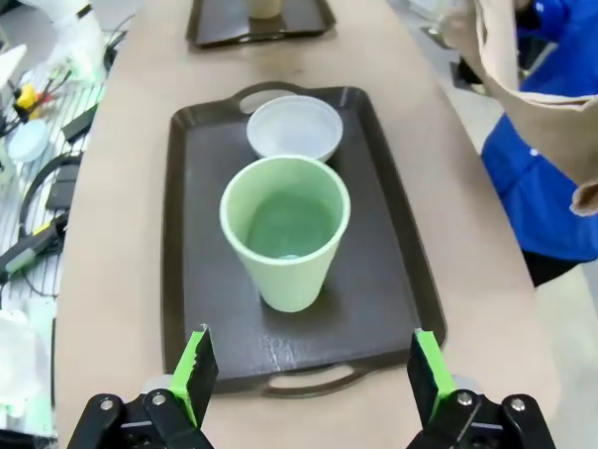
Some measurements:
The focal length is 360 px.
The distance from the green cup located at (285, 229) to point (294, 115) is 7.5 in.
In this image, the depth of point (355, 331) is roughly 14.0 in.
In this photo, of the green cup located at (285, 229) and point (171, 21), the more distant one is point (171, 21).
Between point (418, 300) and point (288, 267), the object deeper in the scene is point (418, 300).
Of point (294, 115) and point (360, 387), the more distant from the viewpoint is point (294, 115).
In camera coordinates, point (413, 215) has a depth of 15.6 in.
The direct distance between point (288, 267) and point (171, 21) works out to 28.2 in.
